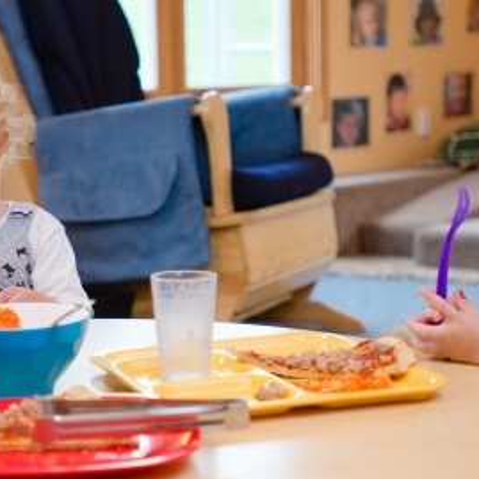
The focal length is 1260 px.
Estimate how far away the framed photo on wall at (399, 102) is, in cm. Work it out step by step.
Edges: (399, 72), (398, 132)
True span ≈ 29.5 cm
Span in pixels = √((399 − 398)² + (132 − 72)²) = 60 px
Depth = focal length × true span / span in pixels = 1260 × 29.5 / 60 = 619.5 cm
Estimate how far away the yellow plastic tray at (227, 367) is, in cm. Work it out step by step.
Edges: (91, 356), (443, 385)
True span ≈ 31.8 cm
Span in pixels = √((443 − 91)² + (385 − 356)²) = 353 px
Depth = focal length × true span / span in pixels = 1260 × 31.8 / 353 = 113.5 cm
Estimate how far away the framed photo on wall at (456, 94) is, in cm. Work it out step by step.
Edges: (457, 71), (457, 116)
True span ≈ 23.7 cm
Span in pixels = 116 − 71 = 45 px
Depth = focal length × true span / span in pixels = 1260 × 23.7 / 45 = 663.6 cm
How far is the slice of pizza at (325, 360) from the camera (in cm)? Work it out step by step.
Edges: (242, 360), (417, 356)
True span ≈ 15.9 cm
Span in pixels = √((417 − 242)² + (360 − 356)²) = 175 px
Depth = focal length × true span / span in pixels = 1260 × 15.9 / 175 = 114.5 cm
